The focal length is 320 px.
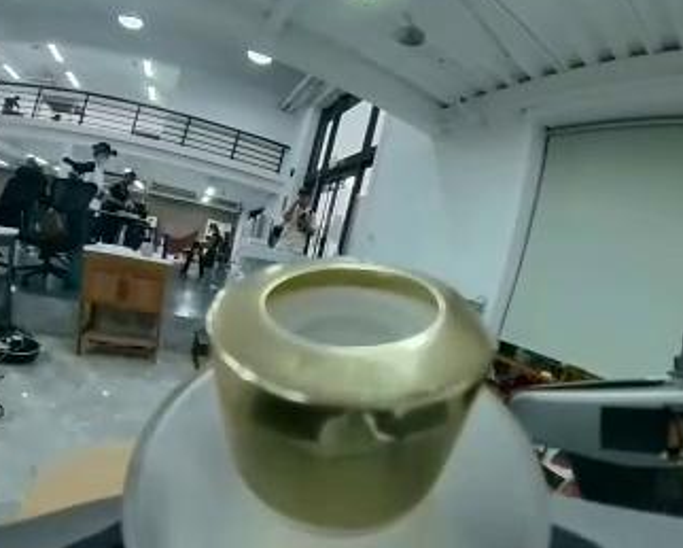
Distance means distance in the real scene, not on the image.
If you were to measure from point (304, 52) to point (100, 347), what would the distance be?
2.773 m

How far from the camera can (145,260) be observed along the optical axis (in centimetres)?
186.2

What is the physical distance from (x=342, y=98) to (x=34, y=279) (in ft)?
18.271

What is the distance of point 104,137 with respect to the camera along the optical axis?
5.377 metres

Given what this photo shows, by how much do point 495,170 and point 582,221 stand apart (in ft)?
2.605

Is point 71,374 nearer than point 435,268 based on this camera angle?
Yes

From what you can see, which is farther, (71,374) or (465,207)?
(465,207)

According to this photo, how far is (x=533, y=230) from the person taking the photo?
7.434 feet

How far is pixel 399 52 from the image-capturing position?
2354mm

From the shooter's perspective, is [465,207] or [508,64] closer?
[508,64]

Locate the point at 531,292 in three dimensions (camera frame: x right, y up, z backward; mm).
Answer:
(1389, -103, -2185)

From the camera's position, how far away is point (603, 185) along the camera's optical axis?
6.143 ft

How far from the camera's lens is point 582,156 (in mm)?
2027

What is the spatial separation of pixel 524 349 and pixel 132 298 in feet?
9.148

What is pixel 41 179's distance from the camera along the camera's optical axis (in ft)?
7.229

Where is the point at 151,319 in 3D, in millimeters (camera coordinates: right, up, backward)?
(-1432, -317, -2162)

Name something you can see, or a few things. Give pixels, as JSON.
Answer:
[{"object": "small container", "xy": [342, 419]}]

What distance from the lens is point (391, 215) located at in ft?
11.648
